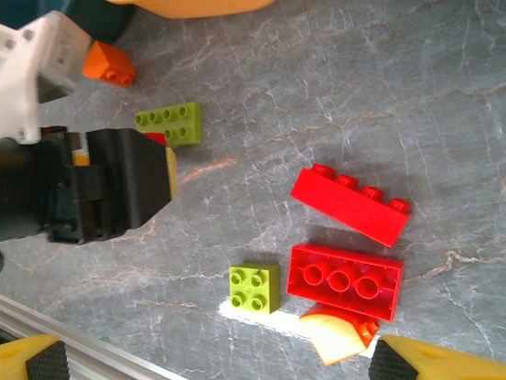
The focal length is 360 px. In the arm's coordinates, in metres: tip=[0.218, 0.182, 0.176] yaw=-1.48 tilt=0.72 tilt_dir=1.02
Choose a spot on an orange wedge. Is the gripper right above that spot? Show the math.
Orange wedge: pixel (334, 336)
Spot straight below the gripper: (357, 266)
Offset right in the image ≈ -0.010 m
Offset up in the image ≈ -0.039 m
Image right, in the arm's axes = (cos(yaw), sin(yaw)) = (cos(-1.48), sin(-1.48)) = (0.091, -0.996)
Image up, in the arm's axes = (-sin(yaw), cos(yaw)) = (0.996, 0.091)
Move = offset right × image right + offset up × image up = -0.010 × (0.091, -0.996) + (-0.039) × (0.996, 0.091) = (-0.040, 0.006) m
New position = tip + move = (0.218, 0.182) + (-0.040, 0.006) = (0.178, 0.188) m
Length of the move = √((-0.040)² + 0.006²) = 0.040 m
Lined up (within 0.02 m)? 0.040 ≥ 0.02, so no
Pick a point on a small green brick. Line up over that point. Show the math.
Small green brick: pixel (253, 287)
Spot straight below the gripper: (357, 266)
Offset right in the image ≈ -0.068 m
Offset up in the image ≈ -0.021 m
Image right, in the arm's axes = (cos(yaw), sin(yaw)) = (cos(-1.48), sin(-1.48)) = (0.091, -0.996)
Image up, in the arm's axes = (-sin(yaw), cos(yaw)) = (0.996, 0.091)
Move = offset right × image right + offset up × image up = -0.068 × (0.091, -0.996) + (-0.021) × (0.996, 0.091) = (-0.027, 0.066) m
New position = tip + move = (0.218, 0.182) + (-0.027, 0.066) = (0.191, 0.248) m
Length of the move = √((-0.027)² + 0.066²) = 0.071 m
Lined up before moving (within 0.02 m)? 0.071 ≥ 0.02, so no
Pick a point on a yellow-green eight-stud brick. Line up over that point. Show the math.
Yellow-green eight-stud brick: pixel (168, 124)
Spot straight below the gripper: (357, 266)
Offset right in the image ≈ -0.150 m
Offset up in the image ≈ 0.101 m
Image right, in the arm's axes = (cos(yaw), sin(yaw)) = (cos(-1.48), sin(-1.48)) = (0.091, -0.996)
Image up, in the arm's axes = (-sin(yaw), cos(yaw)) = (0.996, 0.091)
Move = offset right × image right + offset up × image up = -0.150 × (0.091, -0.996) + 0.101 × (0.996, 0.091) = (0.087, 0.159) m
New position = tip + move = (0.218, 0.182) + (0.087, 0.159) = (0.305, 0.341) m
Length of the move = √(0.087² + 0.159²) = 0.181 m
Lined up before moving (within 0.02 m)? 0.181 ≥ 0.02, so no
